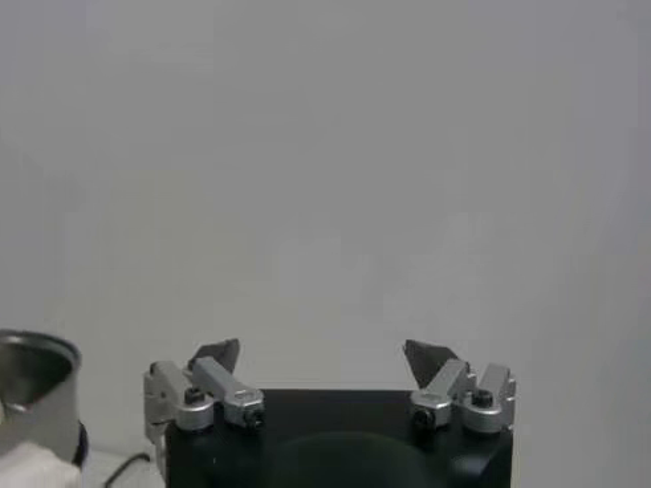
Along the camera's viewing axis, pixel (251,287) is 520 mm out.
From where the picture was taken, pixel (557,364) is about 448 mm away.
Measured from the camera, pixel (614,236) is 426 mm away.
Looking through the camera, pixel (529,108) is about 433 mm away.
